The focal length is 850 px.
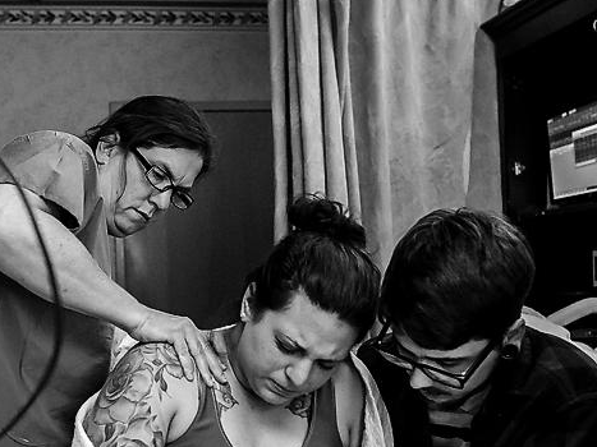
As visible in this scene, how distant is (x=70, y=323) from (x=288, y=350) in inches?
14.1

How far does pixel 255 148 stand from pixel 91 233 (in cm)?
313

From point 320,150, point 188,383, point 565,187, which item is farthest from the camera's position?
point 565,187

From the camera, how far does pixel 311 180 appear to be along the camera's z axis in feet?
6.94

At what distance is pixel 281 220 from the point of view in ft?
7.11

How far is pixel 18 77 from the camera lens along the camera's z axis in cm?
430

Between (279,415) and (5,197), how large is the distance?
1.89ft

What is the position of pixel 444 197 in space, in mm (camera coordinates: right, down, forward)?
(391, -67, 2367)

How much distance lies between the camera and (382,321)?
1.43 meters

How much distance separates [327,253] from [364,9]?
109 cm

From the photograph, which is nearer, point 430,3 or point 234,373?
point 234,373

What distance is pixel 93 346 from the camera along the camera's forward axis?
1378 millimetres

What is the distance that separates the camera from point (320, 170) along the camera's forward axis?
6.99 feet

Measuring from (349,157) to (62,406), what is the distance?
1.12 meters

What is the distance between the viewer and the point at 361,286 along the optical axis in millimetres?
1356

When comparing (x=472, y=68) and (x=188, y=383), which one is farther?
(x=472, y=68)

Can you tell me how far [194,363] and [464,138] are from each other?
1.34 meters

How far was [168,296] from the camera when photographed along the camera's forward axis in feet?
14.2

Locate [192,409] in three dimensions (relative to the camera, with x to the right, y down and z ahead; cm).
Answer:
(-17, 29, 131)

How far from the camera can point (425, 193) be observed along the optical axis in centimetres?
233

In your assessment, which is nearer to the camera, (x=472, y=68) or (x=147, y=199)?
(x=147, y=199)

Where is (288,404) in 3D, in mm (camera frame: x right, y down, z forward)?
(-17, 310, 1435)

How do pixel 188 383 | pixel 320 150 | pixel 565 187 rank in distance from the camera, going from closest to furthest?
1. pixel 188 383
2. pixel 320 150
3. pixel 565 187
